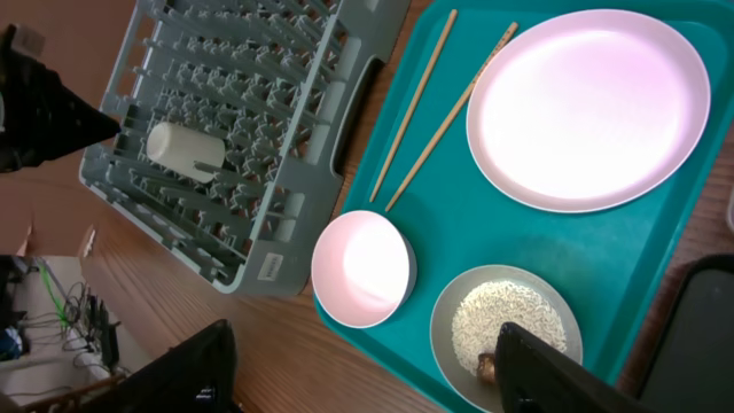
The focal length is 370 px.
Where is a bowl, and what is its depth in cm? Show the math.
Pixel: (362, 263)
Endpoints: (323, 232), (397, 306)
Size in the image = √((397 − 323)² + (306 − 232)²) = 105 px
Actual size ≈ 11.4 cm
Depth = focal length × actual size ÷ size in the image = 370 × 11.4 ÷ 105 = 40.2 cm
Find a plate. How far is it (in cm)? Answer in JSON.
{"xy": [590, 102], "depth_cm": 33.5}
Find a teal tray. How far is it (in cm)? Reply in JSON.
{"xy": [600, 252], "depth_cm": 31.6}
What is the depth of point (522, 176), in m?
0.354
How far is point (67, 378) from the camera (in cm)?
206.6
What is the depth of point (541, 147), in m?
0.350
